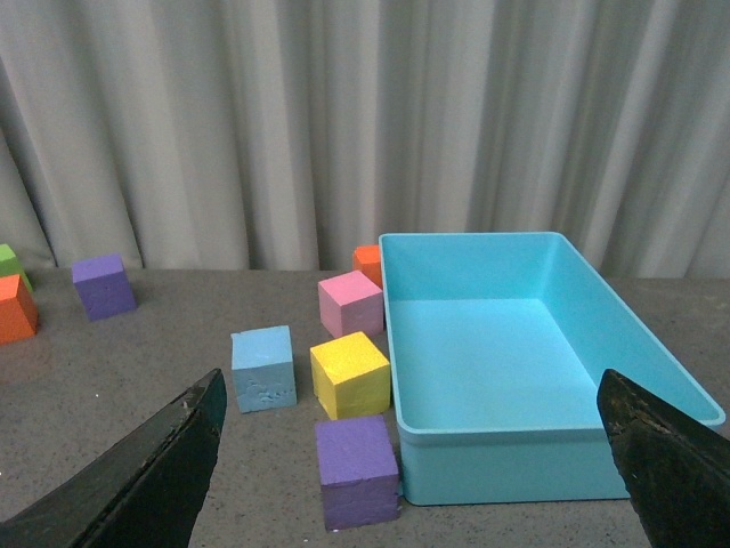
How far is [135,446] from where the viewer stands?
0.074 metres

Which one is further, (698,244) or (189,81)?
(698,244)

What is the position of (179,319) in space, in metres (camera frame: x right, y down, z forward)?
(-0.250, 0.053, 0.610)

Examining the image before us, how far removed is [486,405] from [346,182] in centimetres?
39.0

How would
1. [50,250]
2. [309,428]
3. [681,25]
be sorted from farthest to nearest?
[50,250]
[681,25]
[309,428]

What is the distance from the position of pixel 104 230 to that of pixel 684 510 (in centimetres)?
77.5

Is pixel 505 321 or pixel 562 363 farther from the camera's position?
pixel 505 321

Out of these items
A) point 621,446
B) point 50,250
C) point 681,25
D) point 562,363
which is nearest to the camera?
point 621,446

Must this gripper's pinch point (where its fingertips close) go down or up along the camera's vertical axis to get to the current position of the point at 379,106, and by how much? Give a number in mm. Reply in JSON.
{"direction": "up", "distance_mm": 258}

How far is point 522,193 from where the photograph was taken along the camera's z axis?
700 millimetres

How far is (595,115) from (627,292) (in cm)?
26.1

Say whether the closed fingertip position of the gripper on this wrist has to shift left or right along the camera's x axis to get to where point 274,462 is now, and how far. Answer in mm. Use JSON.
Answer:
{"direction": "left", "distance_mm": 91}

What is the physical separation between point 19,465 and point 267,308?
0.312m

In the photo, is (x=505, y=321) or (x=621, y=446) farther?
(x=505, y=321)

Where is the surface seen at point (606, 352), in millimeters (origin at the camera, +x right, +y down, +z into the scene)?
(254, 77, 477)

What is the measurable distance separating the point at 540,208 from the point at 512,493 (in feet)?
1.476

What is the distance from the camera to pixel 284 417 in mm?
463

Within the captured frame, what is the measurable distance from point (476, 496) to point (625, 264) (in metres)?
0.552

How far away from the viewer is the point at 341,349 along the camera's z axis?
454 mm

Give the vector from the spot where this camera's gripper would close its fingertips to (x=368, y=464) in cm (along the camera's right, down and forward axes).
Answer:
(-0.5, 11.7, 24.2)

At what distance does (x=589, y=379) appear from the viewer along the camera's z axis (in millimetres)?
504

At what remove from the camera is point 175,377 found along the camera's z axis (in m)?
0.512

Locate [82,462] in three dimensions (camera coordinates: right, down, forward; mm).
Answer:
(-260, 168, 413)

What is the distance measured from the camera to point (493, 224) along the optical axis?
737mm

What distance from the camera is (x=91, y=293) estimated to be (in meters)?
0.587

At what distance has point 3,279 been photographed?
57.8cm

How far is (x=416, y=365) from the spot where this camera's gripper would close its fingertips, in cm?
43.4
